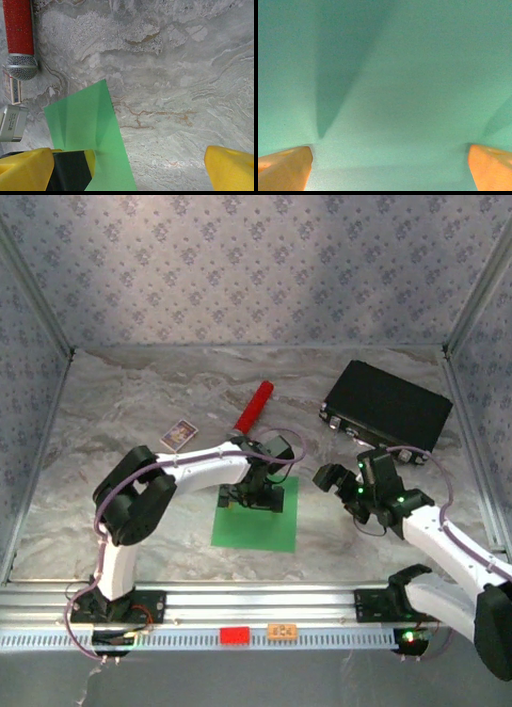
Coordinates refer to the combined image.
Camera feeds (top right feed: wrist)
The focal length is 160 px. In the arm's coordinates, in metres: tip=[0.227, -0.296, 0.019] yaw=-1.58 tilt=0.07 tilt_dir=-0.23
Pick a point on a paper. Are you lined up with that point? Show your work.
Paper: at (389, 79)
Where the gripper would land: (389, 148)
Error right in the image ~ 0.001 m
Error up in the image ~ 0.045 m
Image right, in the arm's axes = (cos(yaw), sin(yaw)) = (cos(-1.58), sin(-1.58)) = (-0.009, -1.000)
Image up, in the arm's axes = (-sin(yaw), cos(yaw)) = (1.000, -0.009)
Move = error right * image right + error up * image up = 0.001 * (-0.009, -1.000) + 0.045 * (1.000, -0.009) = (0.045, -0.001) m
New position = tip + move = (0.227, -0.296) + (0.045, -0.001) = (0.272, -0.297) m
Distance to move = sqrt(0.045**2 + (-0.001)**2) = 0.045 m
Lined up (within 0.02 m)? 0.045 >= 0.02, so no
